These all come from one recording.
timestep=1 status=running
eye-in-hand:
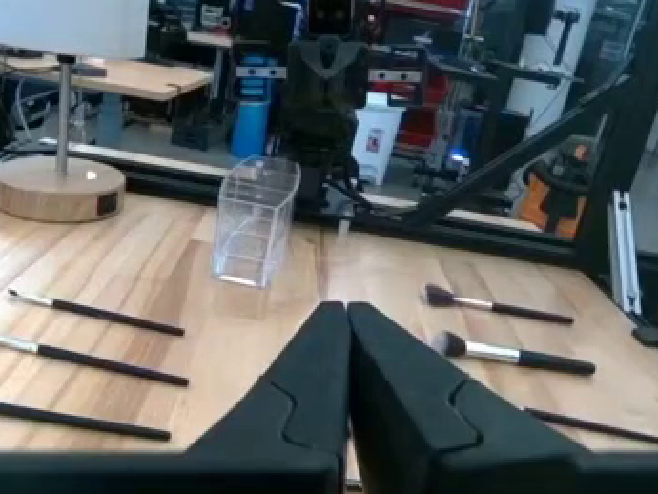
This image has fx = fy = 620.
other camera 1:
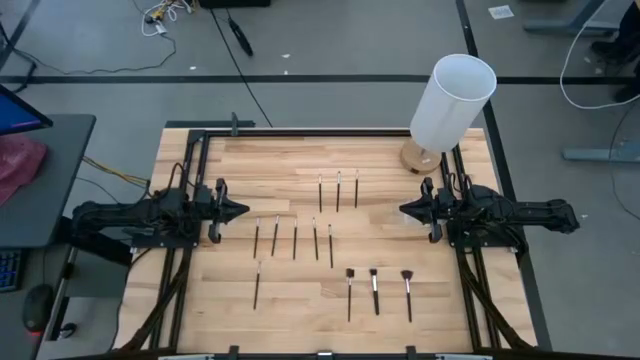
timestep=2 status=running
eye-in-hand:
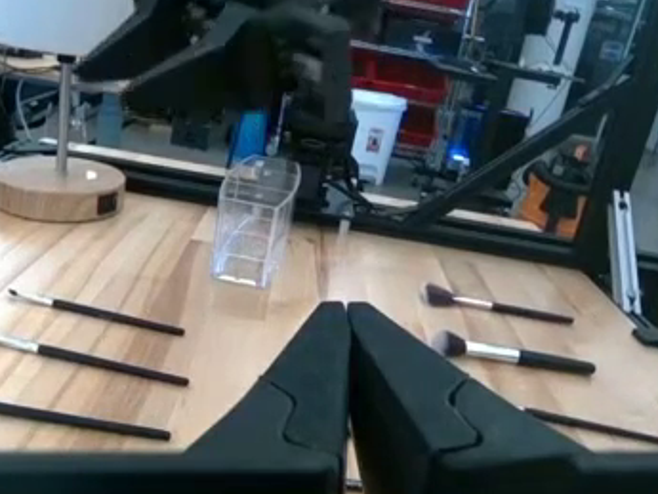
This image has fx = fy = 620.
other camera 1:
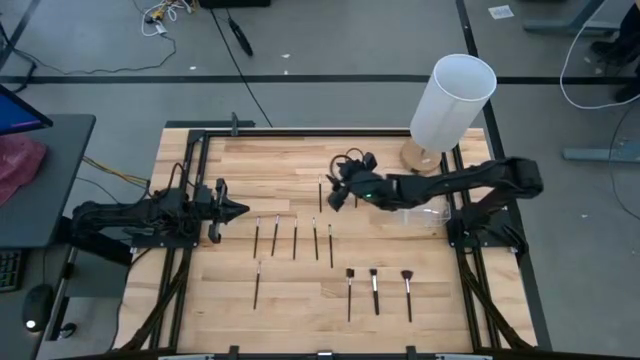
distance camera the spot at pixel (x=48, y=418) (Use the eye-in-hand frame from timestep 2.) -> 34.8 cm
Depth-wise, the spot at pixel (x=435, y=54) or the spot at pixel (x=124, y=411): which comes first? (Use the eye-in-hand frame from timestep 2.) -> the spot at pixel (x=124, y=411)
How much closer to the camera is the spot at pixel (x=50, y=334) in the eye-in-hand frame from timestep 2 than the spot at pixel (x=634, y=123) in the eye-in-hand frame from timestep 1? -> 29.9 cm
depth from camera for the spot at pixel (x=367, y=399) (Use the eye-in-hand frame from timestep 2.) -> 8.6 cm
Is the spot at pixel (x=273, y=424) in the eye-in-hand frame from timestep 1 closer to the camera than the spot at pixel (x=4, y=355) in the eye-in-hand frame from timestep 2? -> yep
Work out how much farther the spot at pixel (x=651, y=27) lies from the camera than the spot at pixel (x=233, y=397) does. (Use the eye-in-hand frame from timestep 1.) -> 28.8 cm
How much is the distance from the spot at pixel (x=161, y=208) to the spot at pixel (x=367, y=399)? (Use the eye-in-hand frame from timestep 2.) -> 65.6 cm
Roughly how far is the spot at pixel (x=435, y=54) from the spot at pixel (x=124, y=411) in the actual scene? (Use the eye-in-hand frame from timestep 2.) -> 390.5 cm
